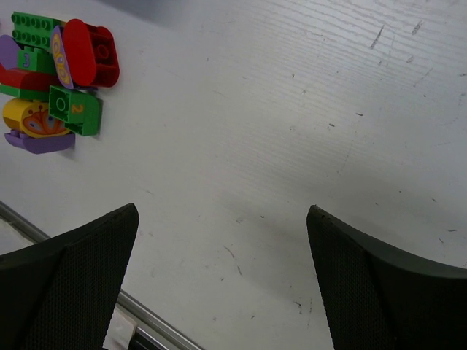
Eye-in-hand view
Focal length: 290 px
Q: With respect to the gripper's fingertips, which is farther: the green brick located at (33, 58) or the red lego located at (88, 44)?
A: the green brick
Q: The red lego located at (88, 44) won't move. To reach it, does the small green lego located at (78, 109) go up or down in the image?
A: up
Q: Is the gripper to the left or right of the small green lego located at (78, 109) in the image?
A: right
